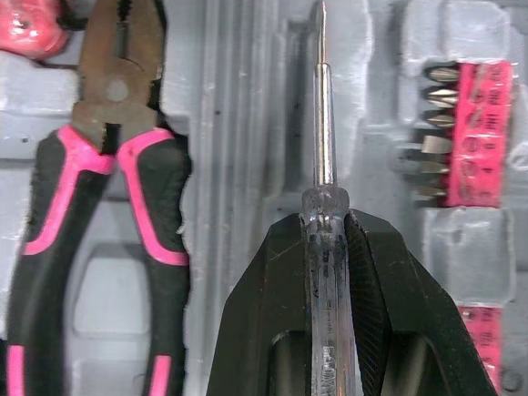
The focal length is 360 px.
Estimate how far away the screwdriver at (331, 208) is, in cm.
9.8
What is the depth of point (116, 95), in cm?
11.1
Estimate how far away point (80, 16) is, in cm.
11.8
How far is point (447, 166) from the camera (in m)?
0.114
